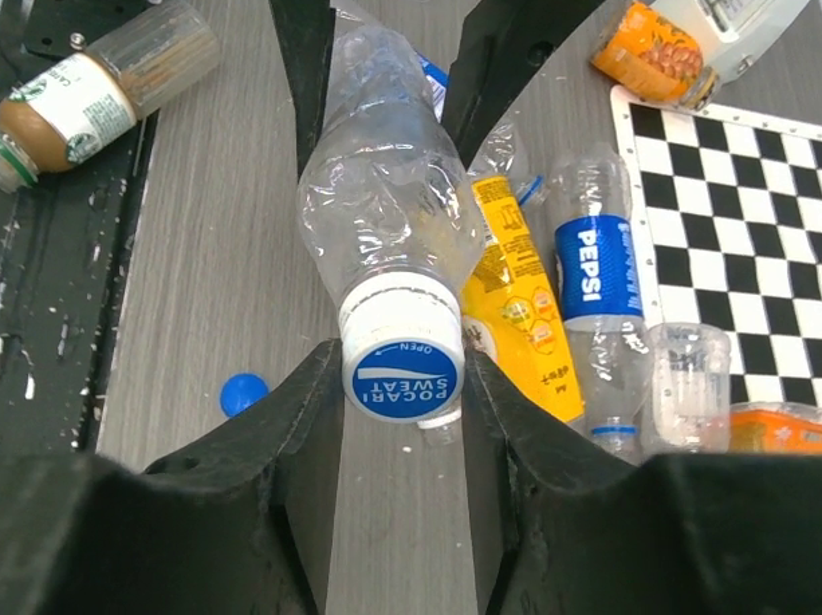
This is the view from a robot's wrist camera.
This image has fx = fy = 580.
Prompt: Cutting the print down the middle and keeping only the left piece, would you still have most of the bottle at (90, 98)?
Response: yes

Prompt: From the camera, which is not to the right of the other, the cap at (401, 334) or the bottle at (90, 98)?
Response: the bottle

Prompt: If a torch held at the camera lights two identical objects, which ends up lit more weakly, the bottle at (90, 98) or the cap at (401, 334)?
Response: the bottle

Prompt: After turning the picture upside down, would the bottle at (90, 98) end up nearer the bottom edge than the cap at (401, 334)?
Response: yes

